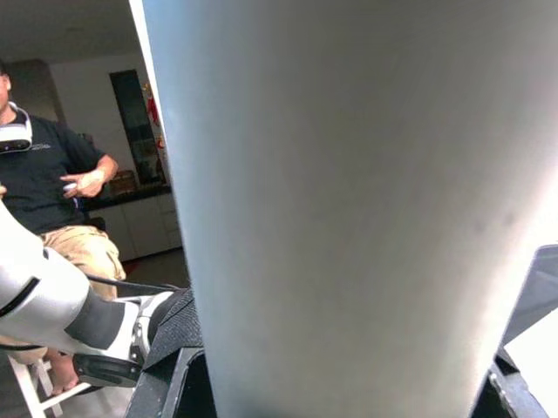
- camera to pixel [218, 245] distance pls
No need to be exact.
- 2 in.
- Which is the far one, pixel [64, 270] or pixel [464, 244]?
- Pixel [64, 270].
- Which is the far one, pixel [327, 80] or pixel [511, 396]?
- Pixel [511, 396].
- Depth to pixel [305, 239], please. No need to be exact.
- 2 in.
